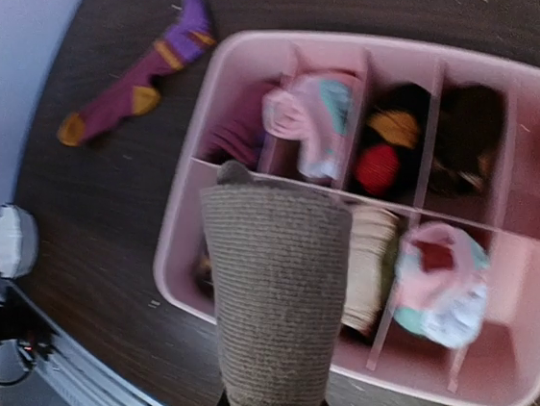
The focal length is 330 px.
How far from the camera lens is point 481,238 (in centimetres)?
19.3

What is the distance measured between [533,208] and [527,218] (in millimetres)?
12

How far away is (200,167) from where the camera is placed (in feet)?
0.885

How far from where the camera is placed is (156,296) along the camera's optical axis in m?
0.349

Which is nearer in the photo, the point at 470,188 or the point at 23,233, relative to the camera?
the point at 470,188

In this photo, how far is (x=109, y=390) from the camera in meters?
0.365

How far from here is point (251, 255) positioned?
6.3 centimetres

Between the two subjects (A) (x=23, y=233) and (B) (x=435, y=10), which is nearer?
(B) (x=435, y=10)

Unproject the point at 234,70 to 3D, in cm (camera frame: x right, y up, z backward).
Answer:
(-3.1, 11.6, -27.0)

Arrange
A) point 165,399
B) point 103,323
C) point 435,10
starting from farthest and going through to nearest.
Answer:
1. point 103,323
2. point 165,399
3. point 435,10

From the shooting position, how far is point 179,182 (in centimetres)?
26.7

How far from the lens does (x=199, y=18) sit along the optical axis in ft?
1.186

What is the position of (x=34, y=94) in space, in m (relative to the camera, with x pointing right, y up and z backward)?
(-0.488, 0.225, -0.527)

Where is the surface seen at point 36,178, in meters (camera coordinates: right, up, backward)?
(-0.418, 0.045, -0.478)

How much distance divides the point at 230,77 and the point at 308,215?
0.781 feet

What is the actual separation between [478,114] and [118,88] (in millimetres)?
428

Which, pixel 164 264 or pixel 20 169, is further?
pixel 20 169

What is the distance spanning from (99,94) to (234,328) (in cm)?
48.4

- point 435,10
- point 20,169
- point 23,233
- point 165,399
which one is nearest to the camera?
point 435,10

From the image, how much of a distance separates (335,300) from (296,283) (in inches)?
0.42

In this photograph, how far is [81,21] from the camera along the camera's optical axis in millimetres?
499

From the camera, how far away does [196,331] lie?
325 mm

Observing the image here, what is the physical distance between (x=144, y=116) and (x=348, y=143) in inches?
10.94
